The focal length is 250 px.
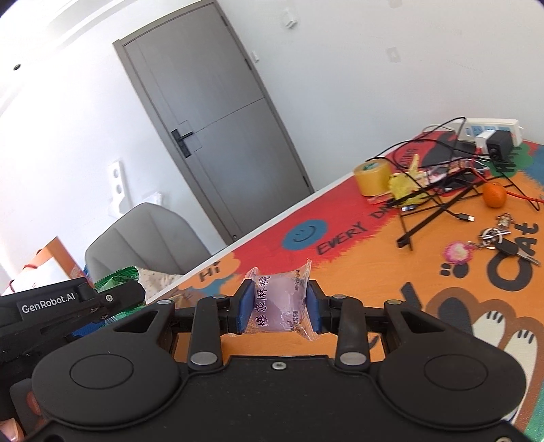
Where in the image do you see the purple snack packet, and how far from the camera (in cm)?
[280, 301], 12.6 cm

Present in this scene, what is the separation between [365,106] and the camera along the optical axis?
37.45 inches

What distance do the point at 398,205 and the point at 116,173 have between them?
6.186 feet

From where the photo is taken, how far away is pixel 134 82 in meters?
1.458

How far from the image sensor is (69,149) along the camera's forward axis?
4.620 ft

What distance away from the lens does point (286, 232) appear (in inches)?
21.01

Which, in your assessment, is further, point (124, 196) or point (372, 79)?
point (124, 196)

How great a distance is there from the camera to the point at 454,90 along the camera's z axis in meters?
0.517

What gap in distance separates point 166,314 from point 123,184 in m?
1.954

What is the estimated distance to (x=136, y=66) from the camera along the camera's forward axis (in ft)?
4.648

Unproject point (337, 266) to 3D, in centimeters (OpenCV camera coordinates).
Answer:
(8.8, 6.4, 37.5)

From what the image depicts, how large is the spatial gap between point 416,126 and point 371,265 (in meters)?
0.674

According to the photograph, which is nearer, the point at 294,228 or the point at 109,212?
the point at 294,228

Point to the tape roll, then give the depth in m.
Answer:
[370,176], 0.472 m

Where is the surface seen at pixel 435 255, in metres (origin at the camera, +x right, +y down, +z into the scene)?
(0.211, 0.042, 0.297)

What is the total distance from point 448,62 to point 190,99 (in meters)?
1.715

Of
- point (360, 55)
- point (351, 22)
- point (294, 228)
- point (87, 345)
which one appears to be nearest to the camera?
point (87, 345)

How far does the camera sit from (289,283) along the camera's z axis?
0.130 m

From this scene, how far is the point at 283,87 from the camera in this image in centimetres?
151.7
